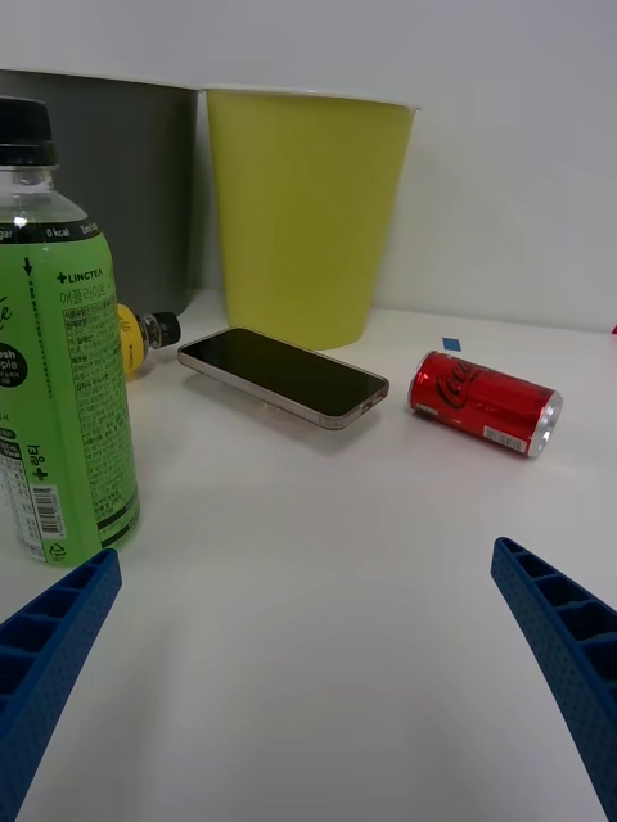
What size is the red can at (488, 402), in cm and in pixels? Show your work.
Actual size ≈ 10.8 cm
Edges: (416, 374), (553, 428)
Apparent size = √((553 − 416)² + (428 − 374)²) = 147 px
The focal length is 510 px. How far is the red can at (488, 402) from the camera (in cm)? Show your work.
Distance = focal length × actual size / apparent size = 510 × 10.8 / 147 = 37.5 cm
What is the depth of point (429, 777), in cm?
18.6
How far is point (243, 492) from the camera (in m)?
0.320
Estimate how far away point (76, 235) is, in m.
0.193
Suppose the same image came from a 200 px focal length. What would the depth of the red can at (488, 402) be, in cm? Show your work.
Distance = focal length × actual size / apparent size = 200 × 10.8 / 147 = 14.7 cm
